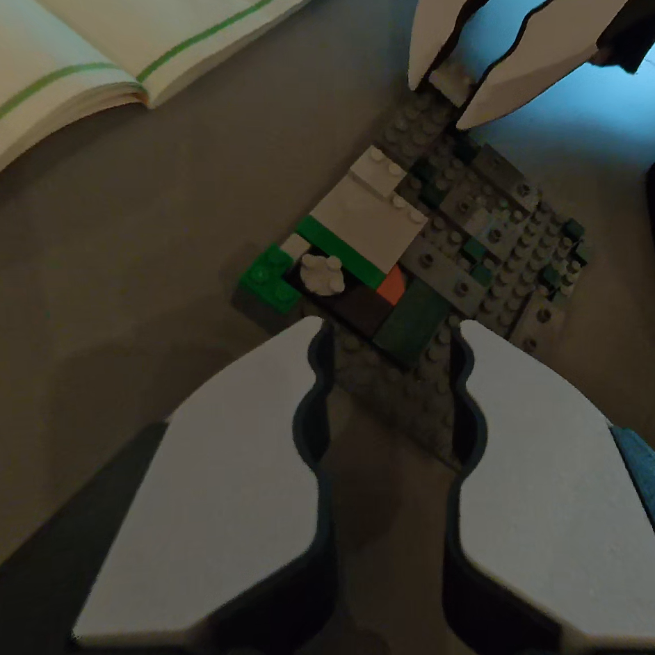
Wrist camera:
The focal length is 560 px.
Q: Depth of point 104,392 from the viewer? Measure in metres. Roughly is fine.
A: 0.15m
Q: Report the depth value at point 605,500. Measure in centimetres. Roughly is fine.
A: 7cm
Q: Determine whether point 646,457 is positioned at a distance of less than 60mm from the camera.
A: No
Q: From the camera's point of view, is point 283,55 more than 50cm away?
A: No
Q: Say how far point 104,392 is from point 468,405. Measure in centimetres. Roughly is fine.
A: 10cm
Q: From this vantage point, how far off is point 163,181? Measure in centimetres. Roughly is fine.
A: 18cm
